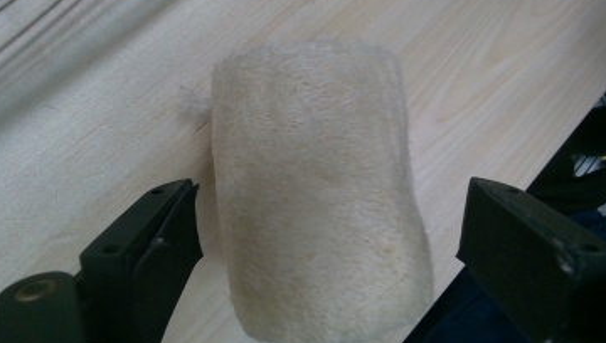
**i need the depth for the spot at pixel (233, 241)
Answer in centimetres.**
10.1 cm

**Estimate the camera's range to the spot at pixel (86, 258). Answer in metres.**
0.063 m

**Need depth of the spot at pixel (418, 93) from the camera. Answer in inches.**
6.7 in

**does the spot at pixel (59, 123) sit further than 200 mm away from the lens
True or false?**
false

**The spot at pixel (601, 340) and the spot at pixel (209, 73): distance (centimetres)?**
12.9 cm

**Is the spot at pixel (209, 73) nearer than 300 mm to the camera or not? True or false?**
true

